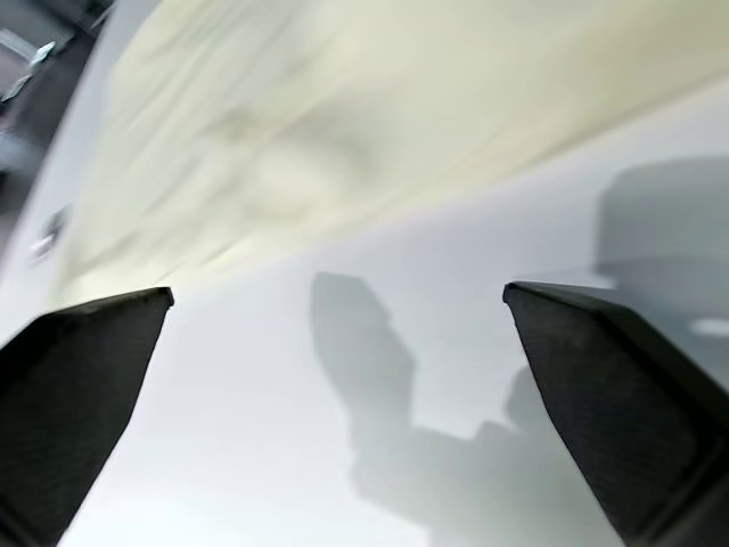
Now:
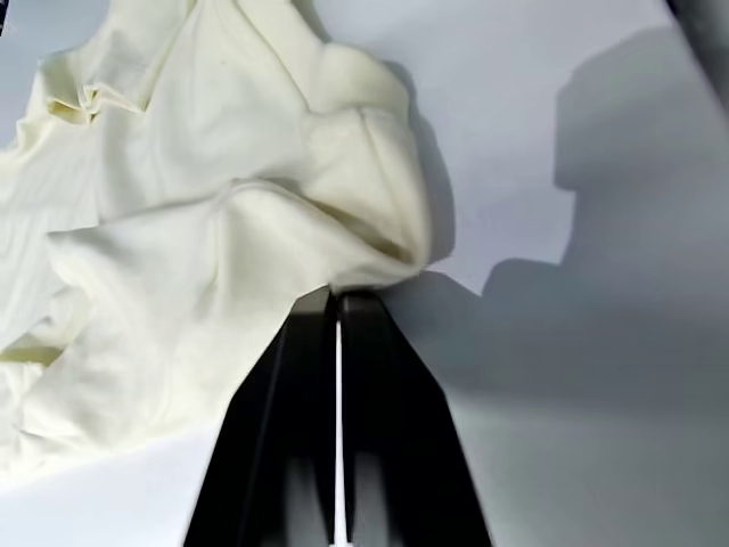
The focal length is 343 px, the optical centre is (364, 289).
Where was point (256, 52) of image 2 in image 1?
out of view
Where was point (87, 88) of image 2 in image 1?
out of view
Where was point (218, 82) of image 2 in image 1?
out of view
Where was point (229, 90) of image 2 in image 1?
out of view
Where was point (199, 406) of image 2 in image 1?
[446, 211]
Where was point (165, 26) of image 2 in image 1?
out of view
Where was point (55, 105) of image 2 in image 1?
out of view
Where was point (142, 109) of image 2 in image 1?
out of view
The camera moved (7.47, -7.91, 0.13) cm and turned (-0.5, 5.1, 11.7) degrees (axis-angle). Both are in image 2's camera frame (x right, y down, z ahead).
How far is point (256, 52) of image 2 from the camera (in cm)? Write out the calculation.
Match in image 1: out of view, so can't triangulate
Estimated depth ~ 13.2 cm
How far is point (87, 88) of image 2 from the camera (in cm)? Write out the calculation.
Match in image 1: out of view, so can't triangulate
Estimated depth ~ 20.8 cm
